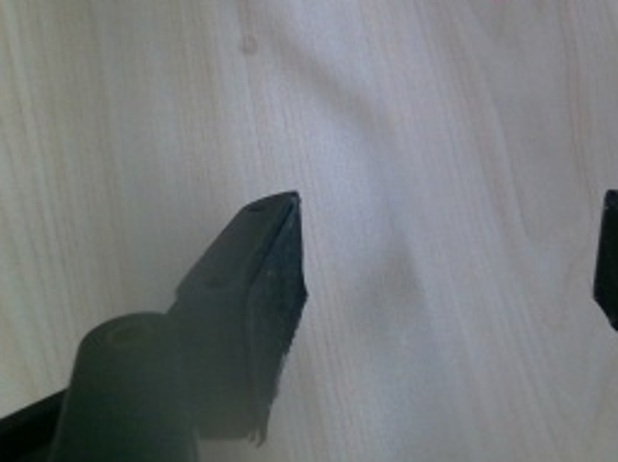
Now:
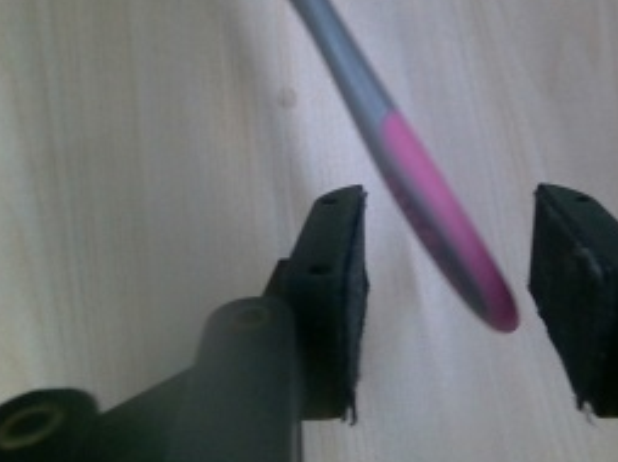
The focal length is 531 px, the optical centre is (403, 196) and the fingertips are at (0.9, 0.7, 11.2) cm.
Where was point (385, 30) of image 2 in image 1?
out of view
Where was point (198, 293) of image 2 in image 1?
[175, 253]
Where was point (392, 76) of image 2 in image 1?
[349, 23]
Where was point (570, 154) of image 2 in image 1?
[525, 113]
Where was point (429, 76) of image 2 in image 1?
[384, 25]
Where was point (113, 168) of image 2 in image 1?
[80, 117]
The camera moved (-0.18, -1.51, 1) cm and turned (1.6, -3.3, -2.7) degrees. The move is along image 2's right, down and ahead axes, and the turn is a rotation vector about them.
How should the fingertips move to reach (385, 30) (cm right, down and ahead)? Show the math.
Match in image 1: out of view, so can't triangulate
Depth by eye ≈ 17.3 cm
Right of the camera = (x − centre x) × depth ÷ focal length = (385 − 403) × 17.3 ÷ 531 = -0.6 cm
Down from the camera = (y − centre y) × depth ÷ focal length = (30 − 196) × 17.3 ÷ 531 = -5.4 cm
Offset = (right, down, depth) − fingertips = (-0.6, -5.4, 17.3) − (0.9, 0.7, 11.2) = (-1.5, -6.1, 6.1) cm
Would the fingertips close on that exact spot? no
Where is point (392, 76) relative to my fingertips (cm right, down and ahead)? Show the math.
Match in image 1: (349, 23)
Lens distortion: small
Without the rotation = (349, 23) rotated by (-1.6, 3.3, 2.7) degrees = (388, 38)
Disparity in y = 38 − 76 = -38 px
Pixels from centre = 38 − 196 = -158 px
Depth = (focal length × move down − pixels from centre × move ahead) ÷ disparity = (531 × (-1.51) − (-158) × 1) ÷ (-38) = (-801.81 − (-158)) ÷ (-38) = -643.81 ÷ (-38) = 16.9 cm
Right of the camera = (x − centre x) × depth ÷ focal length = (392 − 403) × 16.9 ÷ 531 = -0.4 cm
Down from the camera = (y − centre y) × depth ÷ focal length = (76 − 196) × 16.9 ÷ 531 = -3.8 cm
Offset = (right, down, depth) − fingertips = (-0.4, -3.8, 16.9) − (0.9, 0.7, 11.2) = (-1.3, -4.5, 5.7) cm
Would the fingertips close on that exact spot? no
